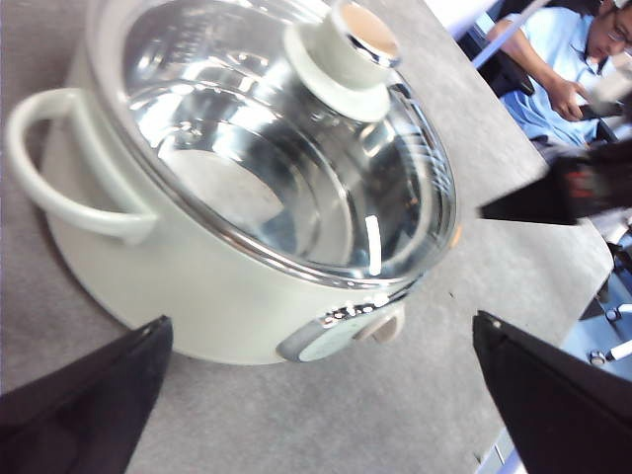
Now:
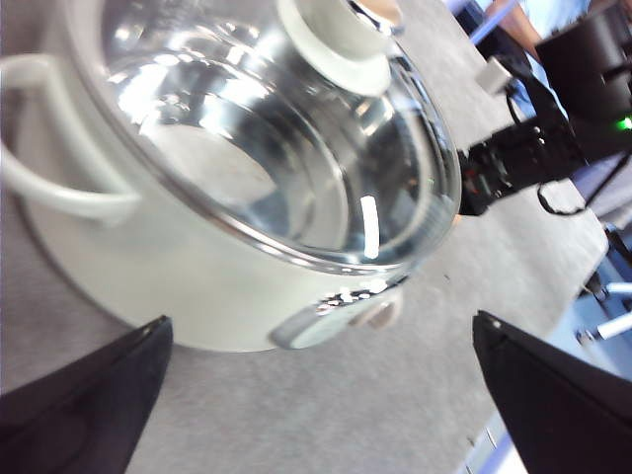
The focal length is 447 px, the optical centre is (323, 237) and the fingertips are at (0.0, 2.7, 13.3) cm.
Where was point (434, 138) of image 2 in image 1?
[434, 161]
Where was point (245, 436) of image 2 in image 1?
[254, 448]
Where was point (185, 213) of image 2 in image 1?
[198, 231]
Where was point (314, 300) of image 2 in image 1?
[320, 313]
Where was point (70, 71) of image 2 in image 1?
[94, 101]
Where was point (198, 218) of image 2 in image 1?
[210, 236]
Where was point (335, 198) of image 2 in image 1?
[340, 217]
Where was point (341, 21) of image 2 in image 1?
[342, 54]
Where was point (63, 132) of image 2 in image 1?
[89, 157]
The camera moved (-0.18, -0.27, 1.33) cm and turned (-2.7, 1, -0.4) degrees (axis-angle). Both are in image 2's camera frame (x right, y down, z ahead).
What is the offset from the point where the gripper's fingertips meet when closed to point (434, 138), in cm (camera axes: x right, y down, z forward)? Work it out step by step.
In image 1: (434, 161)
Lens distortion: small
With the camera's turn undone = (434, 161) rotated by (2.7, -1, 0.4) degrees = (427, 140)
Shift in x = 427 - 434 = -7 px, too small to triangulate
Depth ~ 30.6 cm
Right of the camera = (x - centre x) * depth / focal length = (434 - 323) * 30.6 / 447 = 7.6 cm
Down from the camera = (y - centre y) * depth / focal length = (138 - 237) * 30.6 / 447 = -6.8 cm
Offset = (right, down, depth) - fingertips = (7.6, -6.8, 30.6) - (0.0, 2.7, 13.3) = (7.6, -9.5, 17.3) cm
Between the fingers? no
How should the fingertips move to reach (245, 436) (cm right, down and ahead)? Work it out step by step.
In image 1: (254, 448)
Lens distortion: small, but the parallax is too slight for a reliable depth
Depth ~ 28.1 cm
Right of the camera = (x - centre x) * depth / focal length = (245 - 323) * 28.1 / 447 = -4.9 cm
Down from the camera = (y - centre y) * depth / focal length = (436 - 237) * 28.1 / 447 = 12.5 cm
Offset = (right, down, depth) - fingertips = (-4.9, 12.5, 28.1) - (0.0, 2.7, 13.3) = (-4.9, 9.8, 14.8) cm
Between the fingers? no
